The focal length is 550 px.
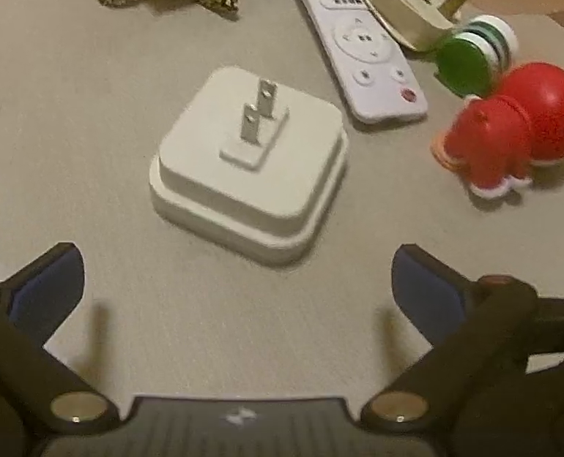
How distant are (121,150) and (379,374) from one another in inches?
5.30

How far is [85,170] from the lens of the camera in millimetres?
211

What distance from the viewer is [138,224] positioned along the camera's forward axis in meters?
0.203

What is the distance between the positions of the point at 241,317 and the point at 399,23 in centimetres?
15.8

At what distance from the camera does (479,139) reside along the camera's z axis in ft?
0.666

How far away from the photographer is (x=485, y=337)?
0.267ft

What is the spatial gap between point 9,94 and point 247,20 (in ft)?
0.409

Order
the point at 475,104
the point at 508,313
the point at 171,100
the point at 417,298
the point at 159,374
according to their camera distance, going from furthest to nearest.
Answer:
the point at 171,100
the point at 475,104
the point at 159,374
the point at 417,298
the point at 508,313

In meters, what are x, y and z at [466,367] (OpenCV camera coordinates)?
(0.026, 0.021, 0.074)

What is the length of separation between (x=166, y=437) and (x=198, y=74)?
20.5 cm

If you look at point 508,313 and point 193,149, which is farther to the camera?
point 193,149

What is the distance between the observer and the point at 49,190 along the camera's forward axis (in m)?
0.205

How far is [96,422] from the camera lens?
6.2cm

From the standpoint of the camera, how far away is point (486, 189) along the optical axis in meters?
0.212

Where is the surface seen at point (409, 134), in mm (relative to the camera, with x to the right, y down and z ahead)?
(57, -40, 235)

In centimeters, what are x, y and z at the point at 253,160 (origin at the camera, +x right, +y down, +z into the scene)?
(-1.0, -2.3, 18.3)

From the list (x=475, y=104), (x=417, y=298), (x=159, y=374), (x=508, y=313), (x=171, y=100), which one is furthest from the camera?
(x=171, y=100)

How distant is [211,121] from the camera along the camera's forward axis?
19.2cm

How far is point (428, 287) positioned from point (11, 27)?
0.799 feet

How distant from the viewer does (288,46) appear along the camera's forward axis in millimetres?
255

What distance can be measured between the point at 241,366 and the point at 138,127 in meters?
0.110

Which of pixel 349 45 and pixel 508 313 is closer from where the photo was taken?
pixel 508 313

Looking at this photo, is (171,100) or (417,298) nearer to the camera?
(417,298)
